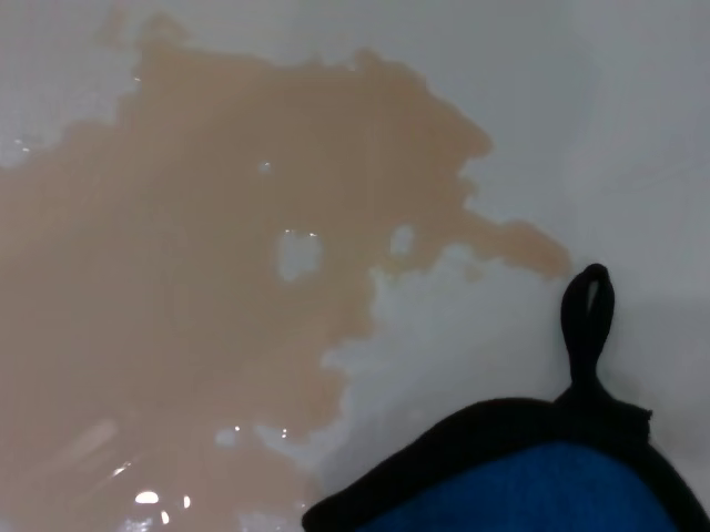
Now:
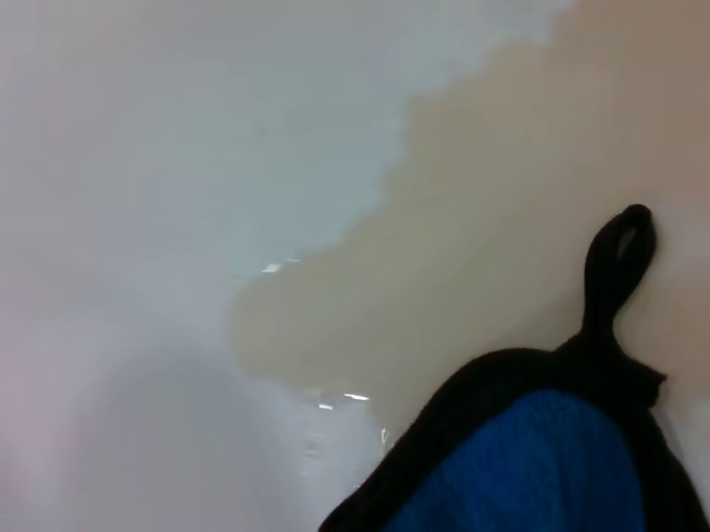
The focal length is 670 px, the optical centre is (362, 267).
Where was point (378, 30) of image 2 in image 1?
out of view
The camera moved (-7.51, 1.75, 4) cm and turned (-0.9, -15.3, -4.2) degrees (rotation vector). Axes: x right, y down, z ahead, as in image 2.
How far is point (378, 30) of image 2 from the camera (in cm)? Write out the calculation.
Match in image 1: out of view, so can't triangulate
Depth by eye ≈ 22.5 cm
